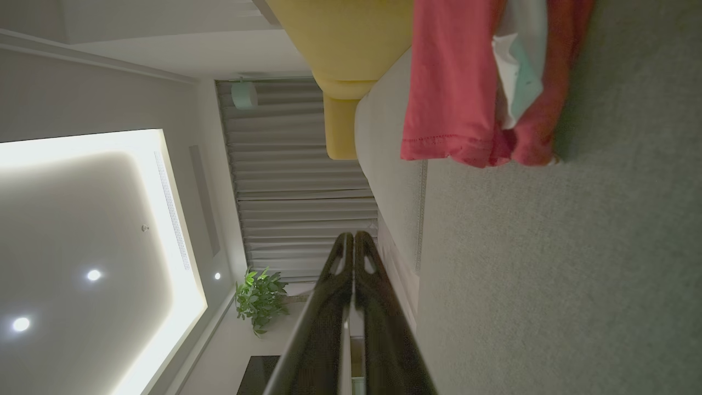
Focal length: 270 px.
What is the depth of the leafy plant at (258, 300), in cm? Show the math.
Actual span ≈ 73.1 cm
Opposite edges: (238, 317), (281, 282)
Span in the image = √((281 - 238)² + (317 - 282)²) = 55 px
Depth = focal length × actual span / span in the image = 270 × 73.1 / 55 = 358.9 cm
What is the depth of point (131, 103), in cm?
234.9
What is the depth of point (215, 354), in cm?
302.5
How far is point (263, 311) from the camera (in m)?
3.312
